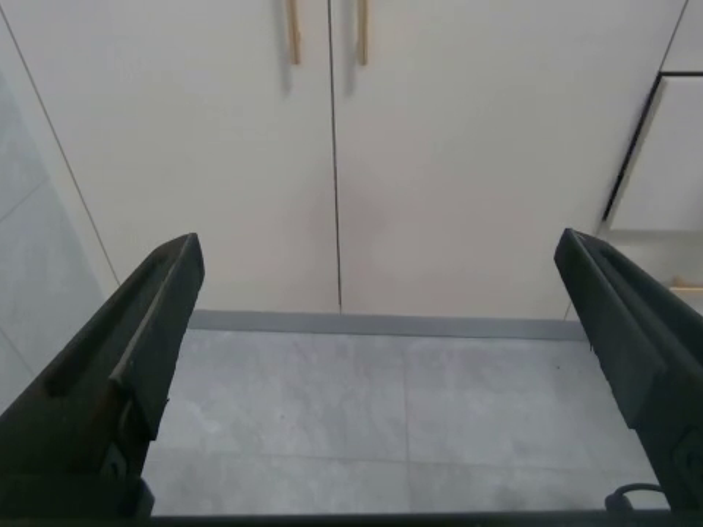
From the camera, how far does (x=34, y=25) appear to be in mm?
601

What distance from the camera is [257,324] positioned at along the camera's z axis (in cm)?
104.8

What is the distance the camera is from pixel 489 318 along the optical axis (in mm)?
945

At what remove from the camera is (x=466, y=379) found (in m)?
0.964

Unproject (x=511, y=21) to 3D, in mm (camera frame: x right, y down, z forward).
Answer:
(196, -296, 583)

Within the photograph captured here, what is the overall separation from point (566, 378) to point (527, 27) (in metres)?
0.679

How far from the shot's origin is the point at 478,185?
73.9 cm

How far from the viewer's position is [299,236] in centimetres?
81.7

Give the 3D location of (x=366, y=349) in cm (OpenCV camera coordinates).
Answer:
(3.4, 18.4, 103.1)

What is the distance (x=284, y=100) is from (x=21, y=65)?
0.356 metres

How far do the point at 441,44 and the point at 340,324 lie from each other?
0.613 m

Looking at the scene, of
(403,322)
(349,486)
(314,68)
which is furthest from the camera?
(403,322)

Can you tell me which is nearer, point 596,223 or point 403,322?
point 596,223

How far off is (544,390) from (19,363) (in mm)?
912

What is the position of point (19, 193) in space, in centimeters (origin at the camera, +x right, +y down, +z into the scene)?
(-47.7, -10.0, 67.6)

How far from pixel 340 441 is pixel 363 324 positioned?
10.23 inches

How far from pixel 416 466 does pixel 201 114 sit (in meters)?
0.673

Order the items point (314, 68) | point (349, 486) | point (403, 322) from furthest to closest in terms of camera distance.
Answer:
point (403, 322)
point (349, 486)
point (314, 68)

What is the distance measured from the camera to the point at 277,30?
600mm

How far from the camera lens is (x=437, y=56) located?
61.3cm

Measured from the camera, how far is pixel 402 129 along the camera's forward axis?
68.3cm

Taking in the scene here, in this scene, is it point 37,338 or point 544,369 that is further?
point 544,369

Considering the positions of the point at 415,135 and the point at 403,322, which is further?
the point at 403,322
